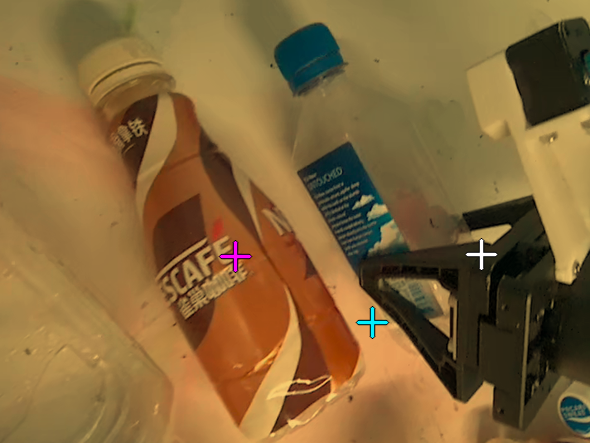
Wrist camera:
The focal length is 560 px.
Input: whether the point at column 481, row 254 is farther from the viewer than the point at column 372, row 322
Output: No.
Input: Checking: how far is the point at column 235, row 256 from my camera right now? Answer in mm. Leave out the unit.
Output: 235
